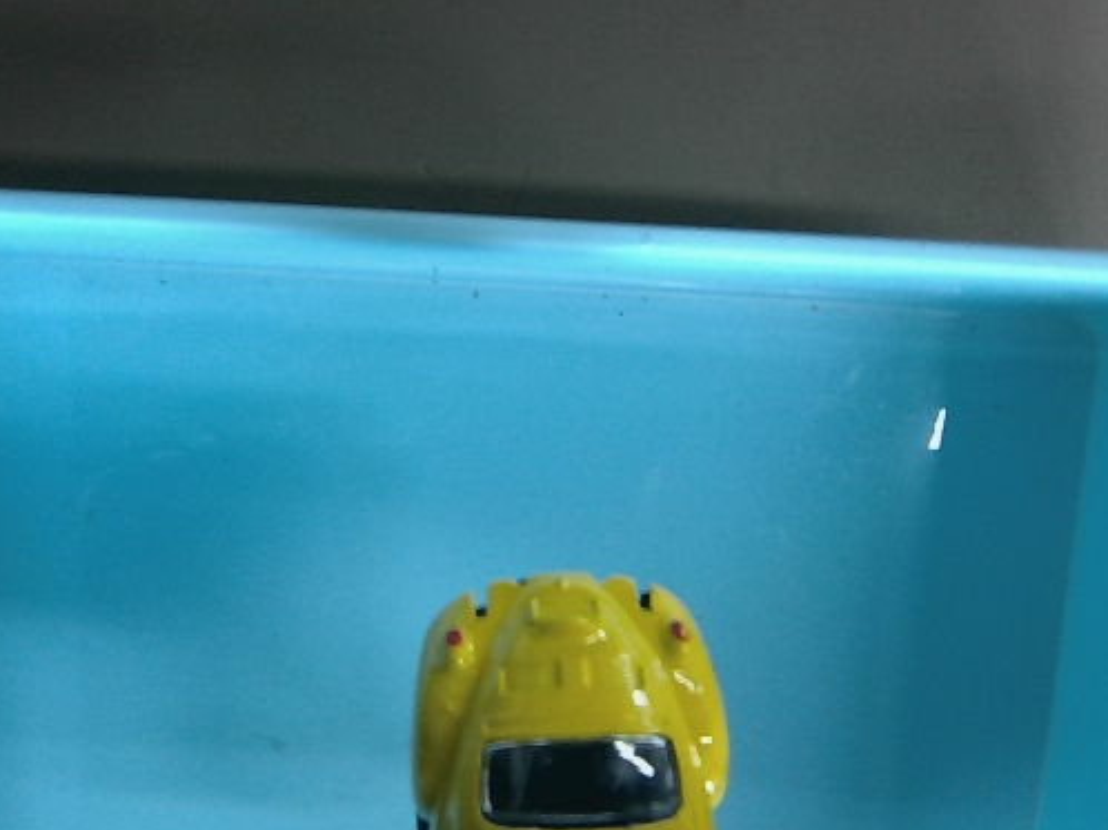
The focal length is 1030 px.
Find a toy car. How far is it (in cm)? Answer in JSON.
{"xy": [572, 726], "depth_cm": 13.8}
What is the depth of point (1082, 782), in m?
0.260
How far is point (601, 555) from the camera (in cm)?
26.1
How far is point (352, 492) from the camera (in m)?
0.259
